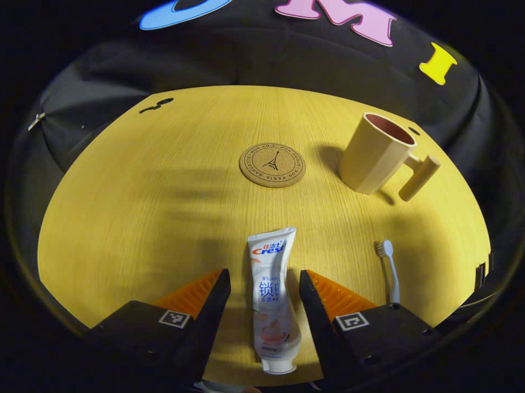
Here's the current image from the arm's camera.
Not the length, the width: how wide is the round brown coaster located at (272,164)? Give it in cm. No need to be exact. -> My estimate is 9 cm.
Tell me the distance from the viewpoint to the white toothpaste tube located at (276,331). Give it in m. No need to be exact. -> The camera is 0.09 m from the white toothpaste tube located at (276,331).
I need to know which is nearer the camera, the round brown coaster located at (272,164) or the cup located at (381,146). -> The cup is in front.
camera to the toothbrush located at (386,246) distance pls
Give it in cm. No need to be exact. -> About 16 cm from the camera.
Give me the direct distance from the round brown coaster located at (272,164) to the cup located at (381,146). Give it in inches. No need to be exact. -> Close to 5 in.
